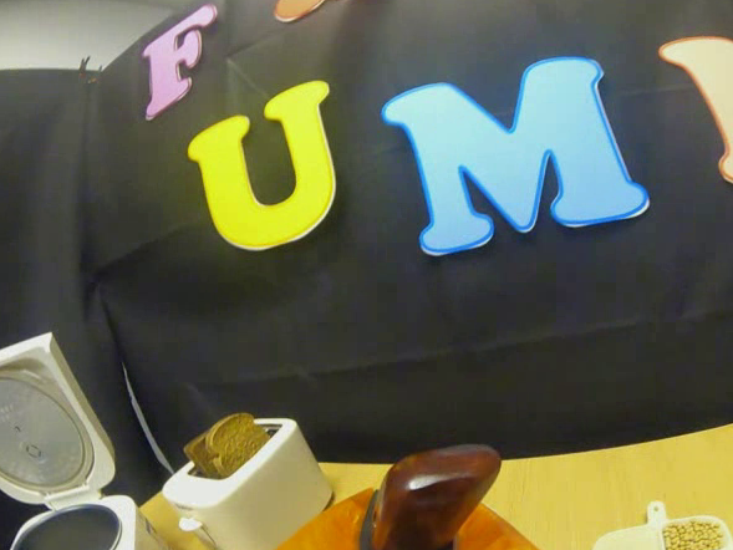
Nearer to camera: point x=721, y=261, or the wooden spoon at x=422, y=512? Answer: The wooden spoon at x=422, y=512
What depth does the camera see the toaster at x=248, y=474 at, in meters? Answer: ~0.373 meters
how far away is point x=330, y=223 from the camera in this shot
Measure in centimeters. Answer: ~62.7 centimeters
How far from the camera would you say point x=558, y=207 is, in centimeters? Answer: ~49.8 centimeters
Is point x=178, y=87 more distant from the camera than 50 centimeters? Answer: Yes
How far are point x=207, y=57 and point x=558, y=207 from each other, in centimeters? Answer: ~78.3 centimeters
